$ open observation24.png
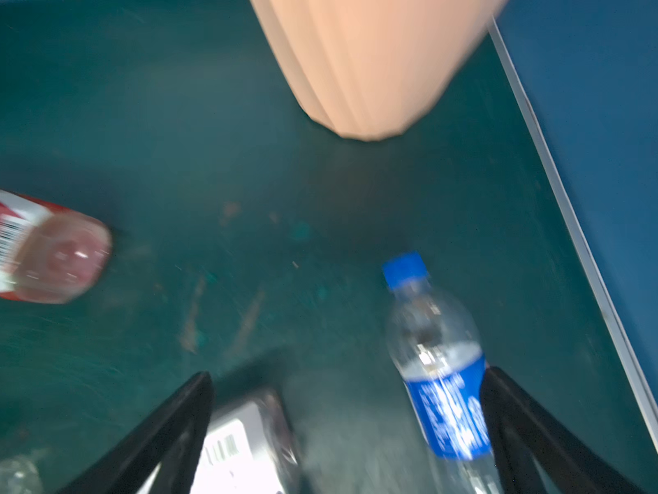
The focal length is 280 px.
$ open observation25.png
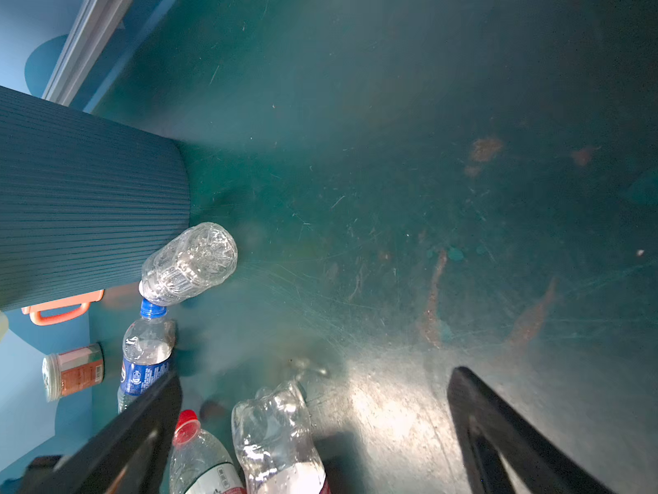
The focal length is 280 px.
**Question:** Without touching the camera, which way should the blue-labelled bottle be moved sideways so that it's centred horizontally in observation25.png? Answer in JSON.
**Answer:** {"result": "right"}

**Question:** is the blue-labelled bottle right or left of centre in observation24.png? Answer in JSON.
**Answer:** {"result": "right"}

